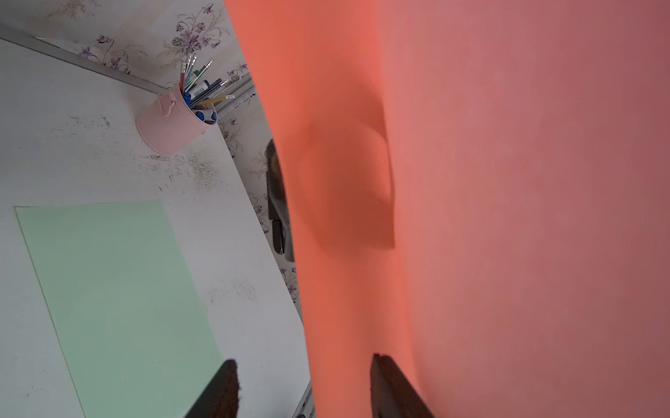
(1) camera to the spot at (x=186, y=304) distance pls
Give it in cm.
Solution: Approx. 46.5 cm
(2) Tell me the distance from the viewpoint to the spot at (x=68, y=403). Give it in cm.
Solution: Approx. 28.2 cm
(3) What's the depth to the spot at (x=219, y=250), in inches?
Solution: Approx. 23.4 in
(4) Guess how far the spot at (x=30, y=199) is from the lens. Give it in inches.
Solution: Approx. 12.5 in
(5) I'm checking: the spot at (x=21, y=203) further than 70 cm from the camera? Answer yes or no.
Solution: No
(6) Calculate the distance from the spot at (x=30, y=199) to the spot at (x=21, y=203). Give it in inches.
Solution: Approx. 0.4 in
